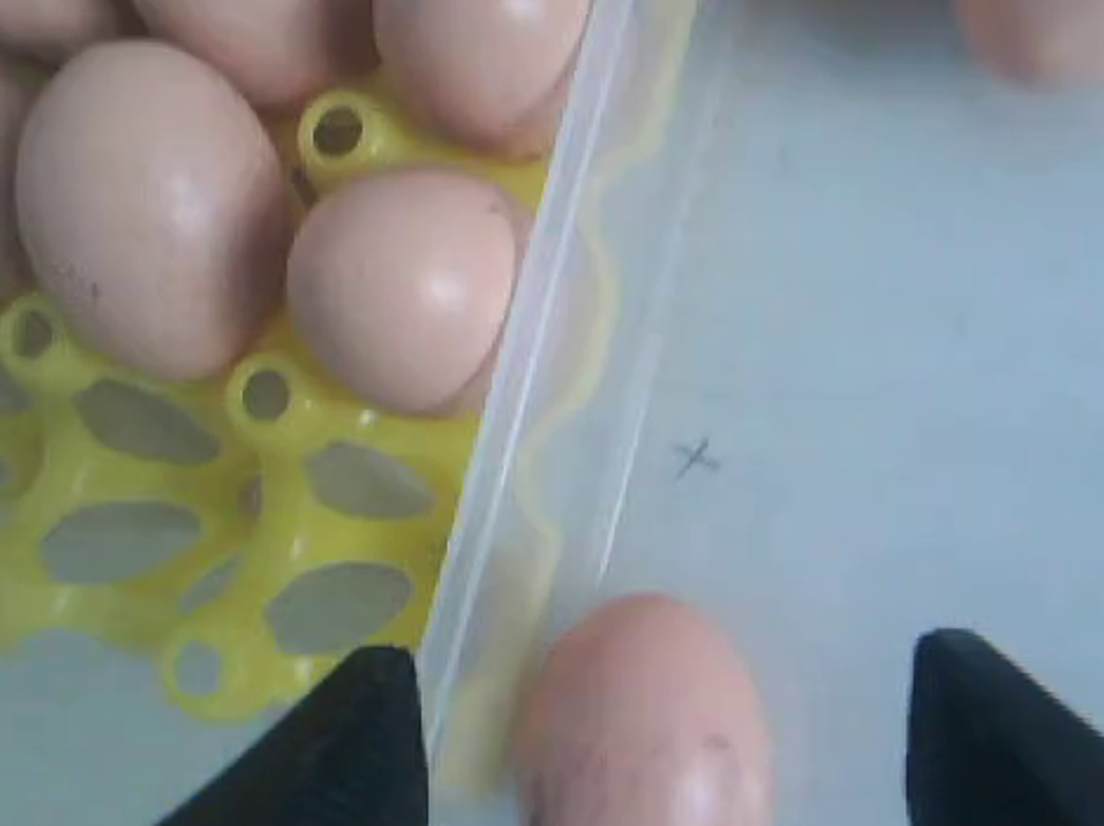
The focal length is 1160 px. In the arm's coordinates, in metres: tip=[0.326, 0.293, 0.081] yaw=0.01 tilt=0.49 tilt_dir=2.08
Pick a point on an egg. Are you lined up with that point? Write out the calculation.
Egg: pixel (648, 777)
Spot straight below the gripper: (777, 618)
Gap right in the image ~ -0.014 m
Gap up in the image ~ -0.020 m
Image right, in the arm's axes = (cos(yaw), sin(yaw)) = (cos(0.01), sin(0.01)) = (1.000, 0.010)
Image up, in the arm's axes = (-sin(yaw), cos(yaw)) = (-0.010, 1.000)
Move = gap right * image right + gap up * image up = -0.014 * (1.000, 0.010) + (-0.020) * (-0.010, 1.000) = (-0.014, -0.020) m
New position = tip + move = (0.326, 0.293) + (-0.014, -0.020) = (0.312, 0.273) m
Length of the move = sqrt((-0.014)**2 + (-0.020)**2) = 0.024 m
Lined up (within 0.02 m)? 0.024 >= 0.02, so no
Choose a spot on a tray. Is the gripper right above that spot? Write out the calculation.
Tray: pixel (41, 565)
Spot straight below the gripper: (777, 618)
Gap right in the image ~ -0.129 m
Gap up in the image ~ 0.008 m
Image right, in the arm's axes = (cos(yaw), sin(yaw)) = (cos(0.01), sin(0.01)) = (1.000, 0.010)
Image up, in the arm's axes = (-sin(yaw), cos(yaw)) = (-0.010, 1.000)
Move = gap right * image right + gap up * image up = -0.129 * (1.000, 0.010) + 0.008 * (-0.010, 1.000) = (-0.129, 0.007) m
New position = tip + move = (0.326, 0.293) + (-0.129, 0.007) = (0.197, 0.300) m
Length of the move = sqrt((-0.129)**2 + 0.007**2) = 0.129 m
Lined up (within 0.02 m)? 0.129 >= 0.02, so no
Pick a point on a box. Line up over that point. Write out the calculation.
Box: pixel (584, 236)
Spot straight below the gripper: (777, 618)
Gap right in the image ~ -0.028 m
Gap up in the image ~ 0.066 m
Image right, in the arm's axes = (cos(yaw), sin(yaw)) = (cos(0.01), sin(0.01)) = (1.000, 0.010)
Image up, in the arm's axes = (-sin(yaw), cos(yaw)) = (-0.010, 1.000)
Move = gap right * image right + gap up * image up = -0.028 * (1.000, 0.010) + 0.066 * (-0.010, 1.000) = (-0.029, 0.066) m
New position = tip + move = (0.326, 0.293) + (-0.029, 0.066) = (0.297, 0.359) m
Length of the move = sqrt((-0.029)**2 + 0.066**2) = 0.072 m
Lined up to begin with (within 0.02 m)? 0.072 >= 0.02, so no
